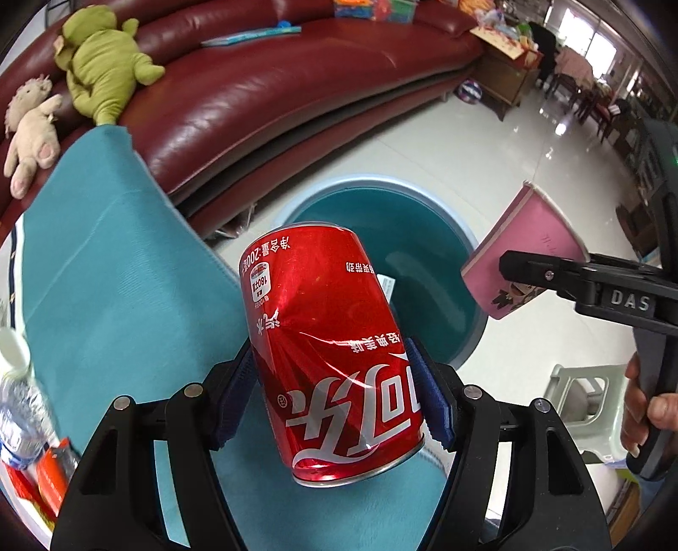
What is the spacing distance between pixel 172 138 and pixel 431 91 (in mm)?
1047

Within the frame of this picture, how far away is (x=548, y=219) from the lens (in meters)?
0.110

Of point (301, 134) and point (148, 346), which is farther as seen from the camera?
point (301, 134)

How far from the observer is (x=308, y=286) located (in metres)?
0.091

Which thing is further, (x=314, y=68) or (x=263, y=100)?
(x=314, y=68)

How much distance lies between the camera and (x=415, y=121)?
1.032 metres

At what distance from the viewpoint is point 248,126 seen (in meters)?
0.418

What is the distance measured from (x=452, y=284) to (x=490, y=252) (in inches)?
6.20

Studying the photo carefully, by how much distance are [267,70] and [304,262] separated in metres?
0.563

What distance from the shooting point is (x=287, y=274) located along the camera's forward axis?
0.304ft

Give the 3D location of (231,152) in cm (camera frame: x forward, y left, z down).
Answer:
(43.0, 19.0, -23.6)

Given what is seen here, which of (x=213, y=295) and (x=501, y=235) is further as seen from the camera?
(x=213, y=295)

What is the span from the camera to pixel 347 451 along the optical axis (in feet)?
0.217

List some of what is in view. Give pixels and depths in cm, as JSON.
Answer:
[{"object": "bin", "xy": [428, 237], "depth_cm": 31.0}]

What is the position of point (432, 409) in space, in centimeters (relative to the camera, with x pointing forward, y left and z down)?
(7.5, -3.4, 4.5)

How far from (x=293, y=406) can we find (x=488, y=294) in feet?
0.487

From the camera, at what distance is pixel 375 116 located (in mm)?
731

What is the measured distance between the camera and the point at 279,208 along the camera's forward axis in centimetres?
77.9
